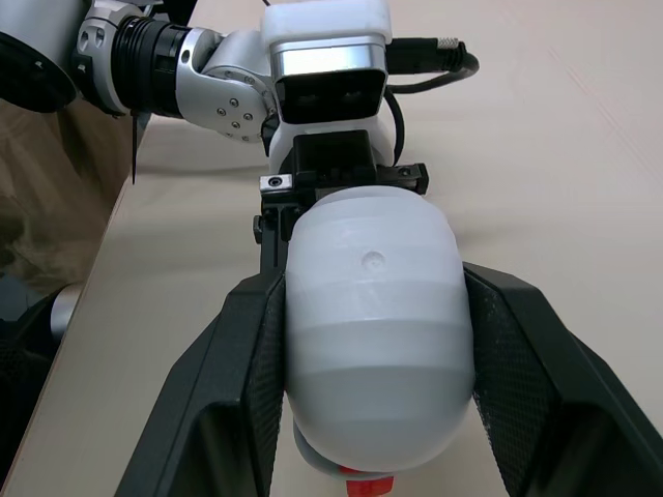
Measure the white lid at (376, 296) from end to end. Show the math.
Real span ≈ 6.3 cm
Opposite edges: (370, 187), (386, 473)
Span in the image = √((386 − 370)² + (473 − 187)²) = 286 px
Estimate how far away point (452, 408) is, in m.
0.078
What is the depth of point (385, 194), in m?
0.097
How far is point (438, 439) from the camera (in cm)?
7.8
